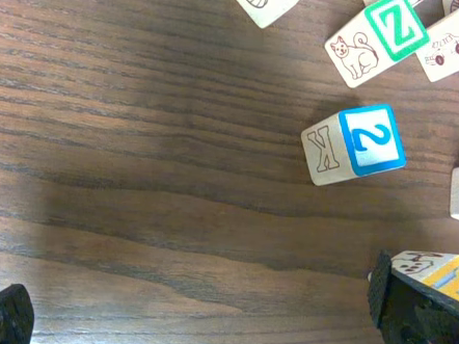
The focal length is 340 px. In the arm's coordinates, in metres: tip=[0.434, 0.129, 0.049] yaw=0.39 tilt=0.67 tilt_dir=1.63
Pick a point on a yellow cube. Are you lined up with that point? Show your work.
Yellow cube: at (439, 280)
Going straight down, the gripper lands at: (161, 289)
Gap right in the image: about 0.120 m
Gap up in the image: about 0.005 m
Image right, in the arm's axes = (cos(yaw), sin(yaw)) = (cos(0.39), sin(0.39)) = (0.925, 0.380)
Image up, in the arm's axes = (-sin(yaw), cos(yaw)) = (-0.380, 0.925)
Move = gap right * image right + gap up * image up = 0.120 * (0.925, 0.380) + 0.005 * (-0.380, 0.925) = (0.109, 0.050) m
Target = tip + move = (0.434, 0.129) + (0.109, 0.050) = (0.543, 0.179) m
Length of the move = sqrt(0.109^2 + 0.050^2) = 0.120 m
Lined up (within 0.02 m)? 0.120 >= 0.02, so no
